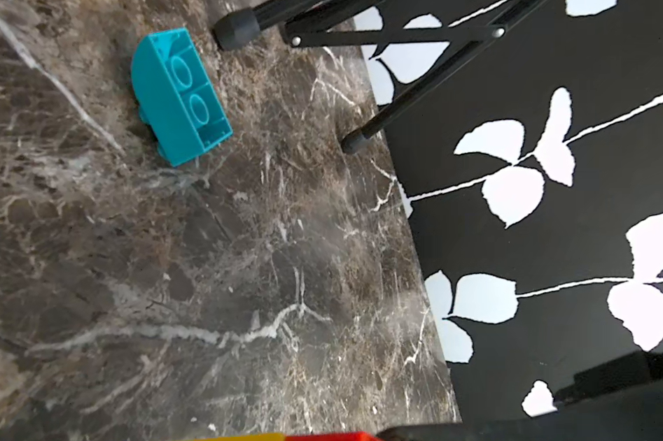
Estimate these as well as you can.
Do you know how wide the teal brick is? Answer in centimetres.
3.7cm.
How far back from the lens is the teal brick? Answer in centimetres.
21.3cm.
